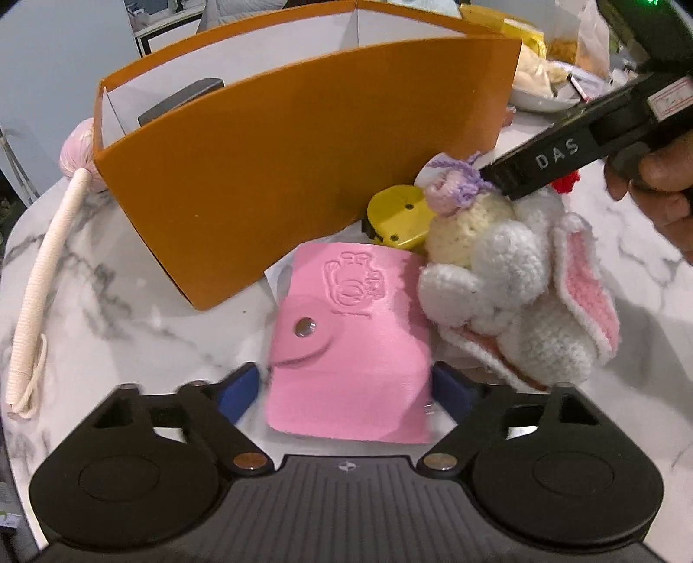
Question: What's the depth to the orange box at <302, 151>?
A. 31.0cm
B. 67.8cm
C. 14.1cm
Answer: C

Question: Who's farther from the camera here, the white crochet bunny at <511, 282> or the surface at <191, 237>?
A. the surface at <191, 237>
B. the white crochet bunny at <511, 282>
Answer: A

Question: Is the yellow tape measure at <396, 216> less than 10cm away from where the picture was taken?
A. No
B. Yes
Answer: A

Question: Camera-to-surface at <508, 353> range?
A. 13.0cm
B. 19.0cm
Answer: A

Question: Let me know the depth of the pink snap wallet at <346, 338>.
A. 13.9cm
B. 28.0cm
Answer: A

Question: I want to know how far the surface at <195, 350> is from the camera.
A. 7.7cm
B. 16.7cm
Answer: B

